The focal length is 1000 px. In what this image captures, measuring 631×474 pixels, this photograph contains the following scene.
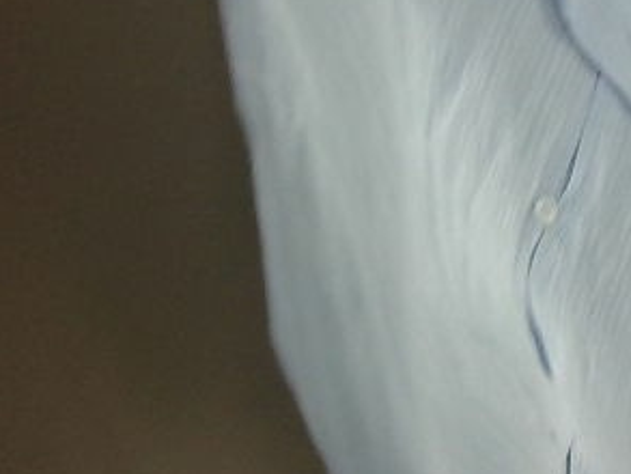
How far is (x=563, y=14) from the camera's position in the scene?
0.409m

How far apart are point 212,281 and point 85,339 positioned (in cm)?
4.7

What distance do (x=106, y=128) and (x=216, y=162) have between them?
40 mm

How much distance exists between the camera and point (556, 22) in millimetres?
408

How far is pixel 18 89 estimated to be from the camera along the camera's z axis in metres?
0.342

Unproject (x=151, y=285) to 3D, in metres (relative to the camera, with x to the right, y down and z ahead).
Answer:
(-0.057, 0.017, 0.363)

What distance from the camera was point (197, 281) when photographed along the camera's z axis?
36.9 cm

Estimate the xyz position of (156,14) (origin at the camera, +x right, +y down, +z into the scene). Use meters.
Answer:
(-0.056, -0.079, 0.355)

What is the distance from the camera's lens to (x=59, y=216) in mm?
350

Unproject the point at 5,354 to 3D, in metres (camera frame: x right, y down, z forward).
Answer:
(-0.101, 0.038, 0.348)

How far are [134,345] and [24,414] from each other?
0.134 ft

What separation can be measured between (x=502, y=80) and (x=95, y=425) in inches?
7.93

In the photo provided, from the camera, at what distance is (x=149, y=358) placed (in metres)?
0.366

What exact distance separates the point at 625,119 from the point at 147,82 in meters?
0.207

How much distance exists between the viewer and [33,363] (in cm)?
35.2

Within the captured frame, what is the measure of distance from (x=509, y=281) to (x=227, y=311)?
11.2 cm

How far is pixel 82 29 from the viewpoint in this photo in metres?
0.347

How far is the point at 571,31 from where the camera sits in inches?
16.19
